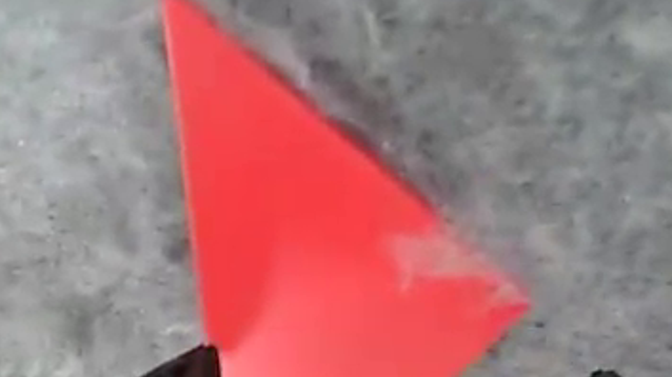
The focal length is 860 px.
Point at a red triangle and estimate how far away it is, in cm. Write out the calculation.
Position in the image: (347, 307)
Edges: (199, 283), (469, 248)
Apparent span = sqrt((469 - 199)^2 + (283 - 248)^2) = 272 px
Real span ≈ 4.2 cm
Distance from the camera = focal length * real span / apparent span = 860 * 4.2 / 272 = 13.3 cm
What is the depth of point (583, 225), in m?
0.131
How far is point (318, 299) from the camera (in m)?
0.134
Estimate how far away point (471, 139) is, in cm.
12.7
